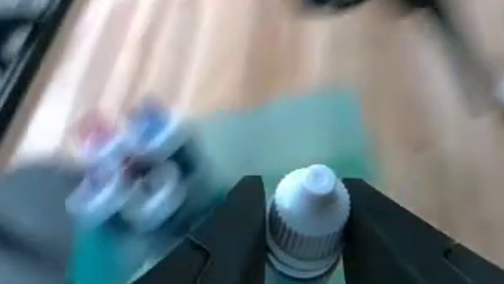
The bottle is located 1.7 centimetres from the end effector's fingertips.
